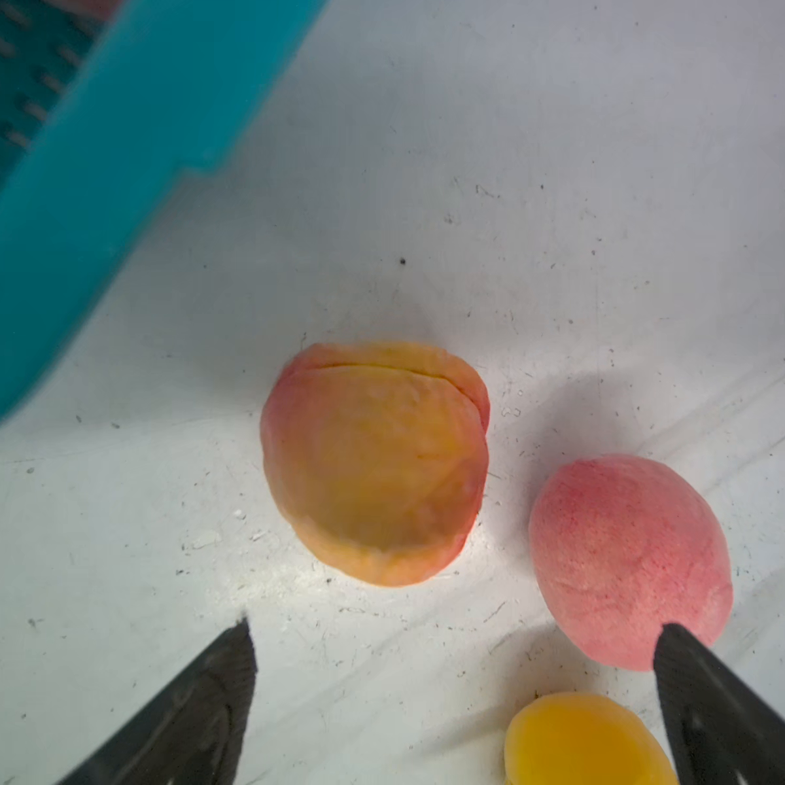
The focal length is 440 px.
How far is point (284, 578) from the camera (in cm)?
17.3
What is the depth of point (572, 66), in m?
0.174
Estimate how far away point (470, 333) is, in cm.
17.9
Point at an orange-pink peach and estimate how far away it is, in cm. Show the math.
Position in the image: (376, 461)
Edges: (263, 462), (488, 466)
Apparent size = √((488 − 263)² + (466 − 462)²) = 225 px
Actual size ≈ 6.2 cm
Distance from the camera = focal length × actual size ÷ apparent size = 440 × 6.2 ÷ 225 = 12.1 cm
